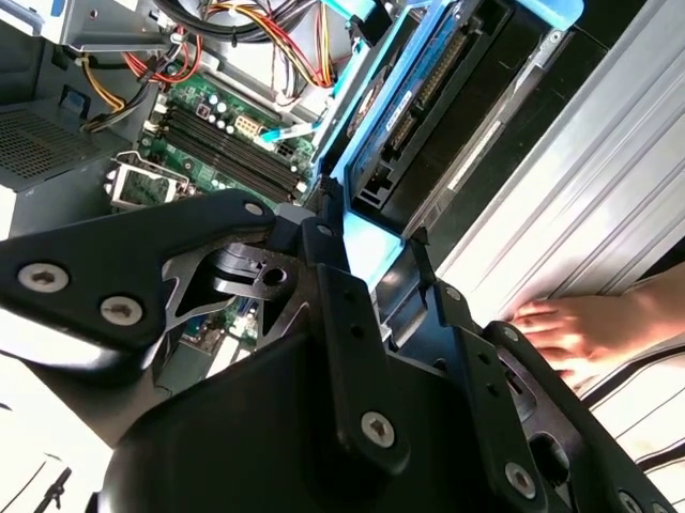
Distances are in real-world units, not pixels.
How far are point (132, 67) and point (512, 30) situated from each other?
1.047 ft

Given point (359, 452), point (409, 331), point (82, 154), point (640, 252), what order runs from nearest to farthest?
point (359, 452) < point (409, 331) < point (82, 154) < point (640, 252)

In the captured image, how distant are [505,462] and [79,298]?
2.90 inches

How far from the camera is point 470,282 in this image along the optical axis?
46.2 cm

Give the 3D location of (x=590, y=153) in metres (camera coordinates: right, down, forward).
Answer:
(0.232, -0.094, 0.391)

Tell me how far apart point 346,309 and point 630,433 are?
624mm

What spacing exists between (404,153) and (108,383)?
111 mm

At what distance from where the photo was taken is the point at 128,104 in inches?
14.76

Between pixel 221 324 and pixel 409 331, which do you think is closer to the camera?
pixel 409 331

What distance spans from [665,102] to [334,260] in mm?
408

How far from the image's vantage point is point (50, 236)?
0.235ft

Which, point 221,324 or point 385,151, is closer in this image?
point 385,151

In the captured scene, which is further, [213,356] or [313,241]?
[213,356]

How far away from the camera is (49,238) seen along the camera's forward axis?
7.1cm

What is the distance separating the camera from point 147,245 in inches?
3.19

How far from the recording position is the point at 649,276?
45.5 centimetres

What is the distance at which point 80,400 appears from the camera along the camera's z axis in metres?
0.062

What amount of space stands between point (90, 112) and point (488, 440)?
45.6 cm

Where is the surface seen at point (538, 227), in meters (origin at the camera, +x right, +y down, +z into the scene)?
(0.201, -0.028, 0.427)

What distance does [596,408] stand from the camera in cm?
57.3

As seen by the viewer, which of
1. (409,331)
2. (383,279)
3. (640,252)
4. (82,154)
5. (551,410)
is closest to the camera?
(551,410)

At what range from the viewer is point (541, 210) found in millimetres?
419

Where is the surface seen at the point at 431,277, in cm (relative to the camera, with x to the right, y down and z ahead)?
(2.9, 0.7, 13.5)
